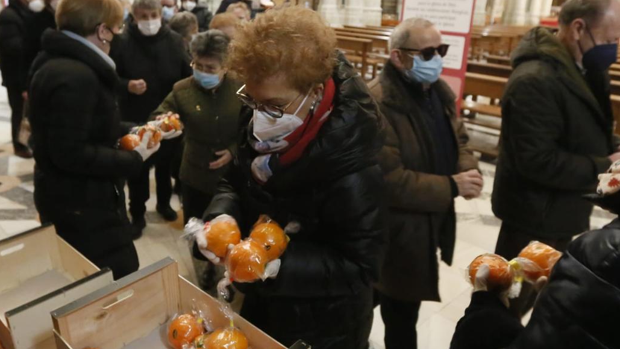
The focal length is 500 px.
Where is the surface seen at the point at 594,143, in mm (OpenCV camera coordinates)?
(1246, -137, 2184)

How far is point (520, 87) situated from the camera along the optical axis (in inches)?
84.2

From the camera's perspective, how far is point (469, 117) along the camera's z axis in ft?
25.4

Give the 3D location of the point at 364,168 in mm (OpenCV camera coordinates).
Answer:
(159, -17, 1445)

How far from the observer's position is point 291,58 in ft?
4.26

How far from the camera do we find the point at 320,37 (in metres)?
1.33

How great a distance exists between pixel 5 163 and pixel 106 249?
394cm

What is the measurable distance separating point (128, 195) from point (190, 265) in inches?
48.8

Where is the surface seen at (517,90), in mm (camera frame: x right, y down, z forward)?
(894, -360, 2148)

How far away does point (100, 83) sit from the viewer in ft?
6.75

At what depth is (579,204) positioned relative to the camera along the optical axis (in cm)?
230

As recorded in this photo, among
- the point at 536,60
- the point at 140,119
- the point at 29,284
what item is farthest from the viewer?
the point at 140,119

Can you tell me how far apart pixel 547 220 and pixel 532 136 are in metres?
0.43

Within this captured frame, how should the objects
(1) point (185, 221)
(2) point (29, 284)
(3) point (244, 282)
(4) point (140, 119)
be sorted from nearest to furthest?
1. (3) point (244, 282)
2. (2) point (29, 284)
3. (1) point (185, 221)
4. (4) point (140, 119)

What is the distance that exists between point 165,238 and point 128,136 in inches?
65.5

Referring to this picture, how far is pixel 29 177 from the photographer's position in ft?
16.4

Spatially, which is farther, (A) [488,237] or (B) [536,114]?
(A) [488,237]

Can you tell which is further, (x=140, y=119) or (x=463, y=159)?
(x=140, y=119)

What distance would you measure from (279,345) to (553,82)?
1582 millimetres

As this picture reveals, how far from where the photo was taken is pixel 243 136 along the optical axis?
5.10 feet

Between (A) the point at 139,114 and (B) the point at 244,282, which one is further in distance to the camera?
(A) the point at 139,114

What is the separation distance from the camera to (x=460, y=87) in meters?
4.04

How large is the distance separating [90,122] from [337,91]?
115 cm
